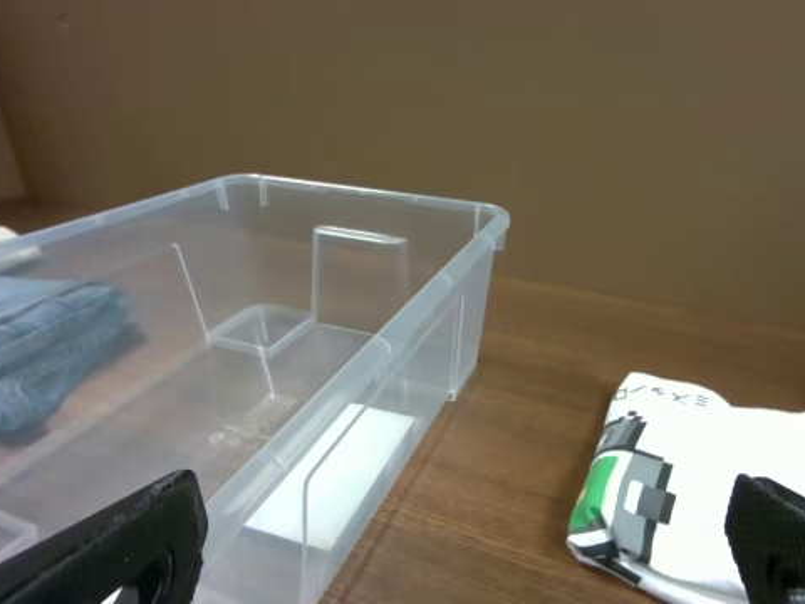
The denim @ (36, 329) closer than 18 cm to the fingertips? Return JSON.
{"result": false}
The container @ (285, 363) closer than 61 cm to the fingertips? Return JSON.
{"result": true}
